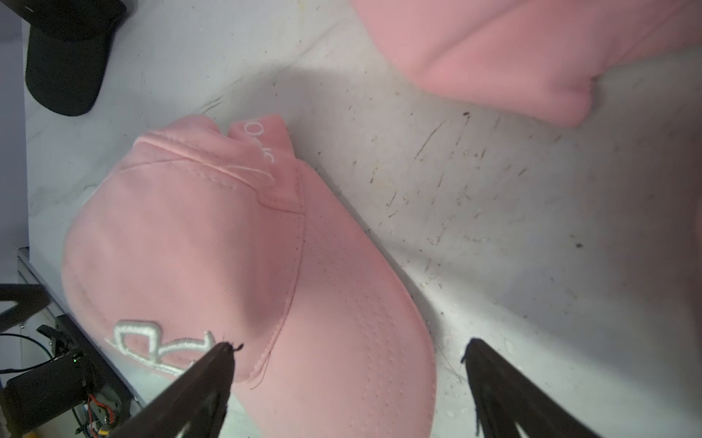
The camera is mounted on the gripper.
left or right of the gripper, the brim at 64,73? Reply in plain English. Relative to the gripper, the brim at 64,73 is on the left.
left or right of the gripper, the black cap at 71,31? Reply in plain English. Relative to the gripper, the black cap at 71,31 is on the left.
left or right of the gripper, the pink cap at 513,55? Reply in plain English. Relative to the gripper, the pink cap at 513,55 is on the right.
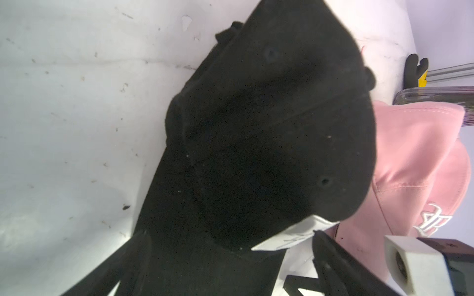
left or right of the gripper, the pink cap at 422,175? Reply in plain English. Relative to the gripper, the pink cap at 422,175 is on the right.
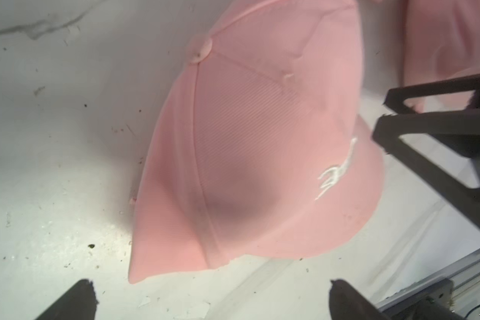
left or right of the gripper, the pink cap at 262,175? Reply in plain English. Relative to the gripper, the pink cap at 262,175 is on the right.
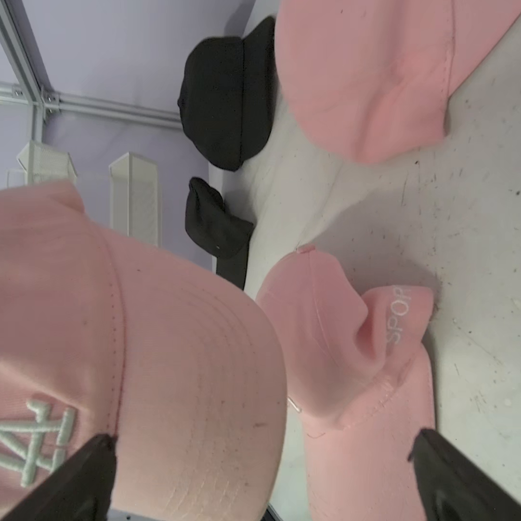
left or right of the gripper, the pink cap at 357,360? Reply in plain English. Relative to the gripper, the pink cap at 357,360 is on the right.
